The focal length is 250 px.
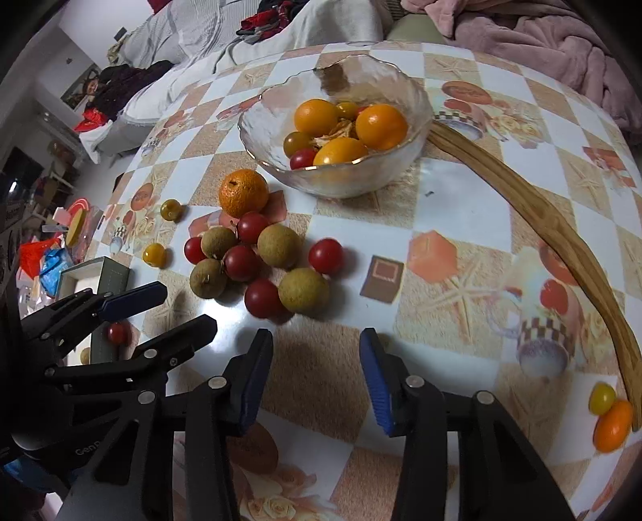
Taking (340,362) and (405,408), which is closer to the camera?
(405,408)

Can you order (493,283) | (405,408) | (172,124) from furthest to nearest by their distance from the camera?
(172,124) > (493,283) > (405,408)

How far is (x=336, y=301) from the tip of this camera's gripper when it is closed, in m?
0.025

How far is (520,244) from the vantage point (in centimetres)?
11.3

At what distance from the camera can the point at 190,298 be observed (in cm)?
17.2

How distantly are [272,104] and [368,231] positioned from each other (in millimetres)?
125

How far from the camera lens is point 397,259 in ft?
0.444

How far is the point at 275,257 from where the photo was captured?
0.455ft

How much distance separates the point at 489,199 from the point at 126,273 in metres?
0.331

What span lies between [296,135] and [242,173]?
0.049 meters

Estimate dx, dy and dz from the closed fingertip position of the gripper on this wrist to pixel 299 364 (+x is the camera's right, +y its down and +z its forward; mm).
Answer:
(-10, 15, 4)

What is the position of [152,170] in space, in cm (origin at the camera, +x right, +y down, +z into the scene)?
(-22.5, -14.2, 26.5)

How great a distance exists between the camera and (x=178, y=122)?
296 mm

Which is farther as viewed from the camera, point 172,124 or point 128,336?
point 172,124

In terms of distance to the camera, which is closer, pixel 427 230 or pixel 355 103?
pixel 427 230

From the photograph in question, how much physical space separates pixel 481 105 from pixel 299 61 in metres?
0.231

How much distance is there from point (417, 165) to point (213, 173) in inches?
7.17

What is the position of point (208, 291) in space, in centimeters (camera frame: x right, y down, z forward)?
(-6.8, 1.2, 14.6)

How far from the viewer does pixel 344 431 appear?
114 mm

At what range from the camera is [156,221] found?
0.219 metres

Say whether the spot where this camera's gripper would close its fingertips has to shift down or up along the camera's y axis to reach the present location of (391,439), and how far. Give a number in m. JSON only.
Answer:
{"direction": "down", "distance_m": 0.052}

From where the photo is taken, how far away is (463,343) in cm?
11.0

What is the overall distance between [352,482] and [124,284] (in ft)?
0.886

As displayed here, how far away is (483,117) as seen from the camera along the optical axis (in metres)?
0.145

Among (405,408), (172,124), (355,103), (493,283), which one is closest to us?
(405,408)

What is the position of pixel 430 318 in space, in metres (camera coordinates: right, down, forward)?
(0.061, 0.024, 0.120)

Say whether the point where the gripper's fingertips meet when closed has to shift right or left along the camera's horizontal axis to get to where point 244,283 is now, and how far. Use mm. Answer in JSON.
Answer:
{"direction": "left", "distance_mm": 48}
